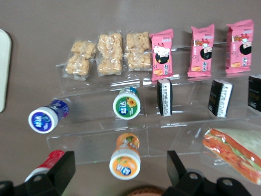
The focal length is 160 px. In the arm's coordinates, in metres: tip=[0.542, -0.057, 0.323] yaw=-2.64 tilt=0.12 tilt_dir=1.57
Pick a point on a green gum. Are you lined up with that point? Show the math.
Green gum: at (126, 104)
Going straight down, the gripper lands at: (132, 105)
Error right in the picture ≈ -0.011 m
Error up in the picture ≈ 0.003 m
Picture right, in the arm's axes = (cos(yaw), sin(yaw)) = (cos(-2.64), sin(-2.64)) = (-0.877, -0.481)
Picture up, in the arm's axes = (-sin(yaw), cos(yaw)) = (0.481, -0.877)
Move = error right × picture right + error up × picture up = -0.011 × (-0.877, -0.481) + 0.003 × (0.481, -0.877) = (0.011, 0.003) m
New position = tip + move = (0.542, -0.057) + (0.011, 0.003) = (0.553, -0.054) m
Distance to move = √(0.011² + 0.003²) = 0.011 m
Lined up (within 0.02 m)? 0.011 < 0.02, so yes
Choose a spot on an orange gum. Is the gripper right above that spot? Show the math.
Orange gum: at (125, 159)
Going straight down, the gripper lands at: (132, 105)
Error right in the picture ≈ -0.011 m
Error up in the picture ≈ -0.080 m
Picture right, in the arm's axes = (cos(yaw), sin(yaw)) = (cos(-2.64), sin(-2.64)) = (-0.877, -0.481)
Picture up, in the arm's axes = (-sin(yaw), cos(yaw)) = (0.481, -0.877)
Move = error right × picture right + error up × picture up = -0.011 × (-0.877, -0.481) + (-0.080) × (0.481, -0.877) = (-0.029, 0.075) m
New position = tip + move = (0.542, -0.057) + (-0.029, 0.075) = (0.513, 0.018) m
Distance to move = √((-0.029)² + 0.075²) = 0.080 m
Lined up (within 0.02 m)? 0.080 ≥ 0.02, so no
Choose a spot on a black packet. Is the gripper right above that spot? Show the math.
Black packet: at (164, 97)
Going straight down, the gripper lands at: (132, 105)
Error right in the picture ≈ 0.068 m
Error up in the picture ≈ 0.010 m
Picture right, in the arm's axes = (cos(yaw), sin(yaw)) = (cos(-2.64), sin(-2.64)) = (-0.877, -0.481)
Picture up, in the arm's axes = (-sin(yaw), cos(yaw)) = (0.481, -0.877)
Move = error right × picture right + error up × picture up = 0.068 × (-0.877, -0.481) + 0.010 × (0.481, -0.877) = (-0.055, -0.041) m
New position = tip + move = (0.542, -0.057) + (-0.055, -0.041) = (0.487, -0.098) m
Distance to move = √((-0.055)² + (-0.041)²) = 0.069 m
Lined up (within 0.02 m)? 0.069 ≥ 0.02, so no
